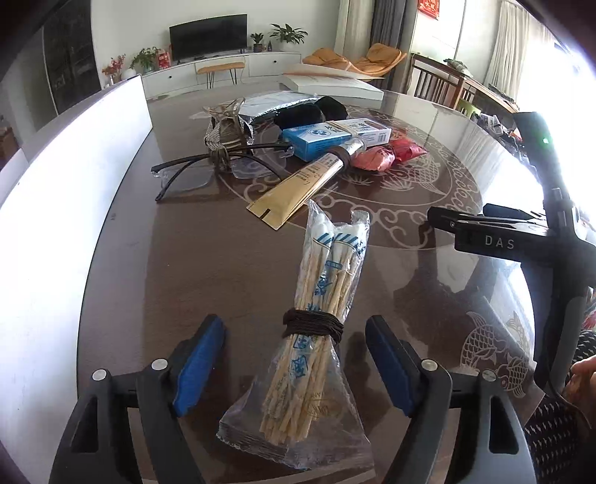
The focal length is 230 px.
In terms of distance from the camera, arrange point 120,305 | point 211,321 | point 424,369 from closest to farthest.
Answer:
point 424,369 → point 211,321 → point 120,305

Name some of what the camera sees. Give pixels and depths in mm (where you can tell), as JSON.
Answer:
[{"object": "dark glass-topped table", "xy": [209, 268]}, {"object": "gold tube", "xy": [298, 187], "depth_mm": 178}]

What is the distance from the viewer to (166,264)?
0.477 ft

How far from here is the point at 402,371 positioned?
7.0cm

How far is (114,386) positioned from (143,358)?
0.184 feet

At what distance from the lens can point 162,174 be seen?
205 mm

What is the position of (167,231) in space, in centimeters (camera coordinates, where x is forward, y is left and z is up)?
(16.1, 9.9, 2.1)

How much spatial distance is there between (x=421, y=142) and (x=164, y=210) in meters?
0.368

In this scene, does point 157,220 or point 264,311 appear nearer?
point 264,311

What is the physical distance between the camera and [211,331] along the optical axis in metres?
0.098

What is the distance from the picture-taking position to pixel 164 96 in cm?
187.3

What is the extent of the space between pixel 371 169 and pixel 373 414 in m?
0.196

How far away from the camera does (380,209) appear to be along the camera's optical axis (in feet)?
0.613

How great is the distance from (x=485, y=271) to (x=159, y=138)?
42.7cm

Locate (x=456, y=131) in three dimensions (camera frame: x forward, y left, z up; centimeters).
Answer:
(37.6, -38.7, 29.9)

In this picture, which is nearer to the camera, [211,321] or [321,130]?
[211,321]

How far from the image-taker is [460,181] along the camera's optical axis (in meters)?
0.238

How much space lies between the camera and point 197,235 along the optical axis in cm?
16.1
